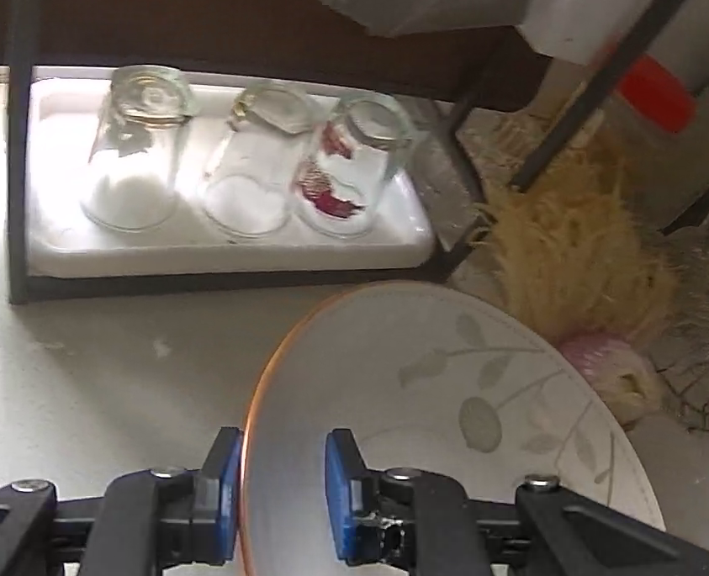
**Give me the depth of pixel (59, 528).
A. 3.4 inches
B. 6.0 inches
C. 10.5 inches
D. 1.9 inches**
A.

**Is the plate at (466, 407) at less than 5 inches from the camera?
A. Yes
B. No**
B.

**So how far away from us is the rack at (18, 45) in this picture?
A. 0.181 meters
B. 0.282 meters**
A.

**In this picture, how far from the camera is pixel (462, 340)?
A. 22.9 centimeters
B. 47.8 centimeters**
A.

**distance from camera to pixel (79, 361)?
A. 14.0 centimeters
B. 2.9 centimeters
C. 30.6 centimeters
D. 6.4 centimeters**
C.

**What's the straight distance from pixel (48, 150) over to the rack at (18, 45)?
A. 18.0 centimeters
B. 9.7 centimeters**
A.

